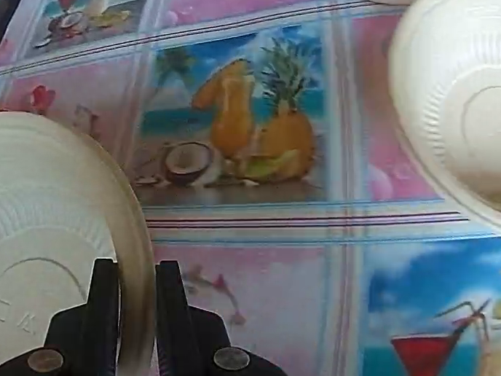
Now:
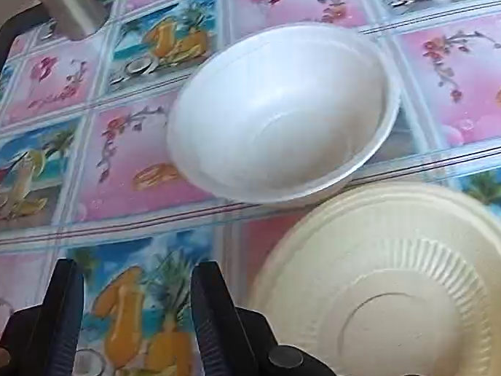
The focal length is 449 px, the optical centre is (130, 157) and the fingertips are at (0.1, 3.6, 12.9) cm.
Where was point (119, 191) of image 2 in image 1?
out of view
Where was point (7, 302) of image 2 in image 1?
[86, 108]
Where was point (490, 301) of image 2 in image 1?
out of view
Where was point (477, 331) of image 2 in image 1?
out of view
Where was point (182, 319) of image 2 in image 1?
[298, 103]
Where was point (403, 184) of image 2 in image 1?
out of view
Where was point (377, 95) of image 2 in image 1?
out of view
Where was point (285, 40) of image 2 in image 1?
out of view
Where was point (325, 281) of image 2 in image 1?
[443, 68]
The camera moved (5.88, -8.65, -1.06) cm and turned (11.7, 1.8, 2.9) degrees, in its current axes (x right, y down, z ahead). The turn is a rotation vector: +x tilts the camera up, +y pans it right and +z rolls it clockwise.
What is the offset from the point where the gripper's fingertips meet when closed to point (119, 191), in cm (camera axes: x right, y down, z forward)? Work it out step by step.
Match in image 1: out of view, so can't triangulate
Estimated depth ≈ 36.8 cm
Right of the camera = (x - centre x) · depth / focal length = (119 - 130) · 36.8 / 449 = -0.9 cm
Down from the camera = (y - centre y) · depth / focal length = (191 - 157) · 36.8 / 449 = 2.8 cm
Offset = (right, down, depth) - fingertips = (-0.9, 2.8, 36.8) - (0.1, 3.6, 12.9) = (-1.0, -0.8, 23.9) cm
Between the fingers? no
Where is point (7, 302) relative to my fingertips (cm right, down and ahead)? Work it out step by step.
Match in image 1: (86, 108)
Lens distortion: too large to triangulate
Estimated depth ≈ 35.2 cm
Right of the camera ≈ -10.3 cm
Down from the camera ≈ 12.1 cm
Offset = (right, down, depth) - fingertips = (-10.3, 12.1, 35.2) - (0.1, 3.6, 12.9) = (-10.4, 8.5, 22.3) cm
Between the fingers? no
